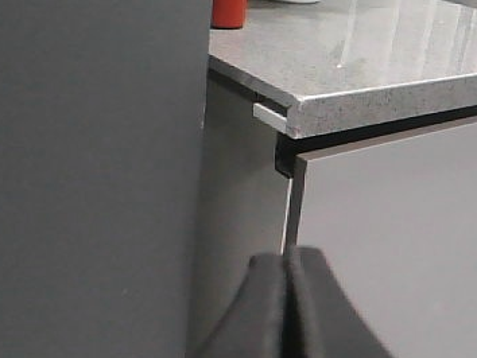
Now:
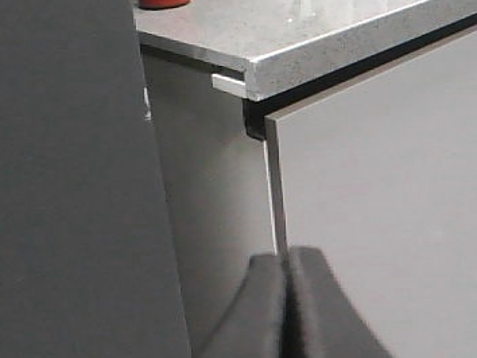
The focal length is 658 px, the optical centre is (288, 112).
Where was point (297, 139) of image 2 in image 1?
[323, 183]
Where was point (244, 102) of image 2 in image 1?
[280, 137]
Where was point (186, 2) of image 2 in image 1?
[240, 26]
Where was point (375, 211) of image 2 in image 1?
[380, 271]
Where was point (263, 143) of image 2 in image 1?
[289, 180]
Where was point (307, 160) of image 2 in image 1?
[328, 207]
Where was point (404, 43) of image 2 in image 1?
[444, 111]
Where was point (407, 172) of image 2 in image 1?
[420, 239]
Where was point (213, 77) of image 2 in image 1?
[255, 106]
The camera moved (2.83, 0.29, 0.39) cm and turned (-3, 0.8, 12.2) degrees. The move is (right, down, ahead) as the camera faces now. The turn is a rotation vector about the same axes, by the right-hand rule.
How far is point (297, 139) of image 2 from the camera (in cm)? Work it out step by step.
In image 1: (323, 183)
Lens distortion: small
With the camera's turn undone = (323, 183) rotated by (3, -0.8, -12.2) degrees = (324, 141)
Parallax in x = 324 - 297 = 27 px
Pixels from centre = 324 - 288 = 36 px
Depth = (focal length * move right - pixels from centre * move ahead) / parallax = (658 * 2.83 - 36 * 0.39) / 27 = (1862.14 - 14.04) / 27 = 1848.1 / 27 = 68.4 cm
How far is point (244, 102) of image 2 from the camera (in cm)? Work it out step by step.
In image 1: (280, 137)
Lens distortion: small
With the camera's turn undone = (280, 137) rotated by (3, -0.8, -12.2) degrees = (273, 105)
Parallax in x = 273 - 244 = 29 px
Pixels from centre = 273 - 288 = -15 px
Depth = (focal length * move right - pixels from centre * move ahead) / parallax = (658 * 2.83 - (-15) * 0.39) / 29 = (1862.14 - (-5.85)) / 29 = 1867.99 / 29 = 64.4 cm
